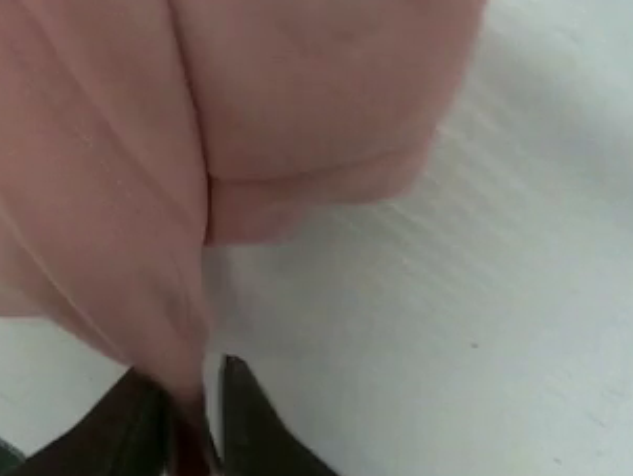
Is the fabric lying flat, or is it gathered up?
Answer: It is gathered up, narrowing into a bunch near the gripper.
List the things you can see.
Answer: A pink cloth, dark gripper jaws and a whitish surface are in view.
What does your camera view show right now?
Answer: A piece of pink fabric is bunched up between the dark jaws of a gripper, over a plain whitish surface.
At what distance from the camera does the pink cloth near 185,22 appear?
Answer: ~5.5 in
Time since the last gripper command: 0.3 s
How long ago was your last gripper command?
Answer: 0.3 seconds ago.
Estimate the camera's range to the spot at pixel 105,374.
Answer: ~6.7 in
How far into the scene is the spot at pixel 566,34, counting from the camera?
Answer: ~5.4 in
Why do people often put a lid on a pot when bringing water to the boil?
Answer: The lid keeps heat in, so the water boils sooner.
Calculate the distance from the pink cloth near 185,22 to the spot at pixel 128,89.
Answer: ~0.6 in
